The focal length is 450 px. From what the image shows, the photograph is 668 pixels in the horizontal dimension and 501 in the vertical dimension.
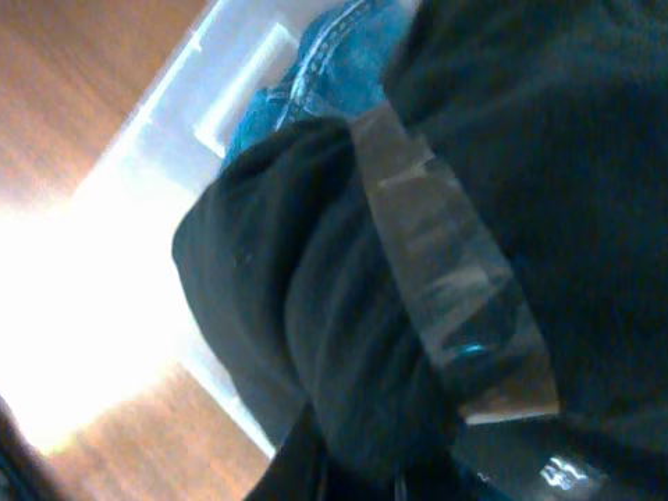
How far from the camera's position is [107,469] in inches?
16.00

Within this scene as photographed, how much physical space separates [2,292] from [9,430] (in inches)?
5.37

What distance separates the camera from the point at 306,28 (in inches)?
11.05

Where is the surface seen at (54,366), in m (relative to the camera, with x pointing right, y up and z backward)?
(-0.268, -0.112, -0.434)

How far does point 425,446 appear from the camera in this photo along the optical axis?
0.065 meters

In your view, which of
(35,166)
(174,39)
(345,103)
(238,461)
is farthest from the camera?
(35,166)

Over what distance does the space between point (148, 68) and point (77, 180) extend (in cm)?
13.0

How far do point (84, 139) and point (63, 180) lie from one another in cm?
4.6

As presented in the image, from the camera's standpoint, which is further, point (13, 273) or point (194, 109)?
point (13, 273)

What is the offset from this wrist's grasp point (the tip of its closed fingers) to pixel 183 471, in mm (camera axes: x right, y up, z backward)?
(-129, -153, -289)

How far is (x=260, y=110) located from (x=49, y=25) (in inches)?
14.31

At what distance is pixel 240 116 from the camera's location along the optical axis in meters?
0.289

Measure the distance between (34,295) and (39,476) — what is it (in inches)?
6.76

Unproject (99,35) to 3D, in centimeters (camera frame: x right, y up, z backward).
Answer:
(-23.9, 21.9, -45.8)

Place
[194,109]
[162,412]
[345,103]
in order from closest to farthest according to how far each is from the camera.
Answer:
[345,103] → [194,109] → [162,412]

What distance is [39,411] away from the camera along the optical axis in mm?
435

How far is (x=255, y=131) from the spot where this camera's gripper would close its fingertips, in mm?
215

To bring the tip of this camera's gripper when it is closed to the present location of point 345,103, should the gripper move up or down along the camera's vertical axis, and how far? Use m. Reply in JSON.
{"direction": "up", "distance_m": 0.118}

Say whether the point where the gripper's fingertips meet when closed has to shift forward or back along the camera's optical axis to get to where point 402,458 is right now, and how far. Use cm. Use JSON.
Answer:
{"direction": "back", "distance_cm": 3.0}

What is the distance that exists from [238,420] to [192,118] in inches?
9.46

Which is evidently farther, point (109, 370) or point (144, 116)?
point (109, 370)

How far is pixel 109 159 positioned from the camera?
0.267 m

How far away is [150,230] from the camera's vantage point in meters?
0.306

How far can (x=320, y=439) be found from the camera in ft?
0.232

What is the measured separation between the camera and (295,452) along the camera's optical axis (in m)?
0.067

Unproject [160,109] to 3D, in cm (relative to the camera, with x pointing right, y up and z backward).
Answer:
(-10.3, 8.4, -26.8)

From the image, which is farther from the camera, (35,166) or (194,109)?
(35,166)
